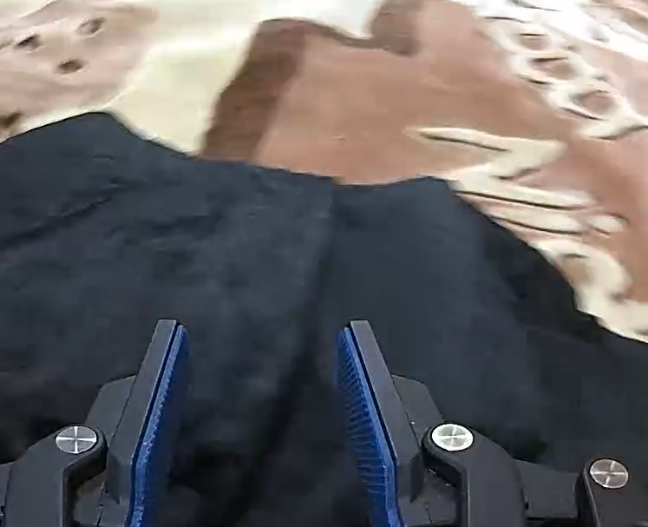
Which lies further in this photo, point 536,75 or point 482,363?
point 536,75

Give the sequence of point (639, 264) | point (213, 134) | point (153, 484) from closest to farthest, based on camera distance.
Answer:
point (153, 484) → point (639, 264) → point (213, 134)

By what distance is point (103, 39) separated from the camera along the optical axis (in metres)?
0.524

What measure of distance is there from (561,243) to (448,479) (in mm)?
332

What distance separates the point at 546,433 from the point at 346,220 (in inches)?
5.95

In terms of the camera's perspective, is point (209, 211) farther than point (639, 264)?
No

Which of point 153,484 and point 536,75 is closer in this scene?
point 153,484

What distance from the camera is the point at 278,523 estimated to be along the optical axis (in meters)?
0.182

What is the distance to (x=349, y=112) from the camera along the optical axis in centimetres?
46.6

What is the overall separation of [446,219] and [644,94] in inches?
16.20

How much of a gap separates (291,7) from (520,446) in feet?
1.801

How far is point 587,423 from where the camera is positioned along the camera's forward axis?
0.710 feet

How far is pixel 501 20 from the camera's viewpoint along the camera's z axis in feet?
1.948

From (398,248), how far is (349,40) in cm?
35.7

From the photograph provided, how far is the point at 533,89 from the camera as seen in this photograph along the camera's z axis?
49.5cm

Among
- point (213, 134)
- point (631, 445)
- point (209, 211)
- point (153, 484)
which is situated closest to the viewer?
point (153, 484)

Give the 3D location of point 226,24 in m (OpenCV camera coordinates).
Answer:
(-0.105, -0.267, 0.551)

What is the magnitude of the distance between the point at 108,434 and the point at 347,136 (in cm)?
39.2

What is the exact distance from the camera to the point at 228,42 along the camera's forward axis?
1.719 ft

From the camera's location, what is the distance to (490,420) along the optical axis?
0.201 metres

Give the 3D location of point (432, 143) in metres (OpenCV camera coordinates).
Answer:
(0.094, -0.100, 0.443)

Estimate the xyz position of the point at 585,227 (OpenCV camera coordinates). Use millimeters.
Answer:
(204, -23, 380)

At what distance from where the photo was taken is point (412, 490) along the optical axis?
0.250 ft
